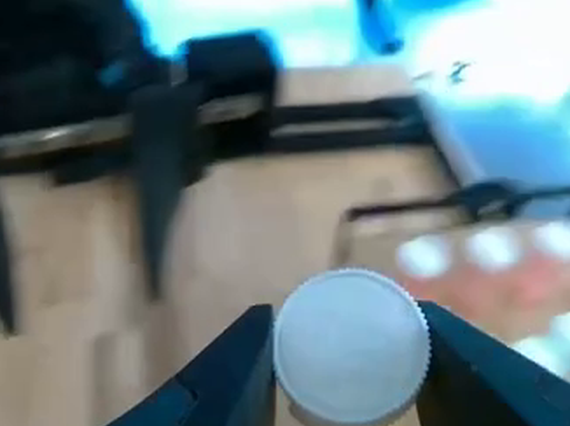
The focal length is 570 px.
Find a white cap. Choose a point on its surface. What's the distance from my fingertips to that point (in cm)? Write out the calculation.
Where the fingertips would meet: at (348, 324), depth ≈ 10.9 cm
White cap: at (350, 339), depth ≈ 8.8 cm
Ahead = object depth - fingertip depth = 8.8 - 10.9 = -2.1 cm
Right of the fingertips ≈ -0.2 cm
Down from the fingertips ≈ -0.1 cm
Distance = √(ahead² + right² + down²) = √((-2.1)² + (-0.2)² + (-0.1)²) = 2.1 cm
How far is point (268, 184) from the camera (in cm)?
66.3
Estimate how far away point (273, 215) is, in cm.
63.1
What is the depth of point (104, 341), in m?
0.51
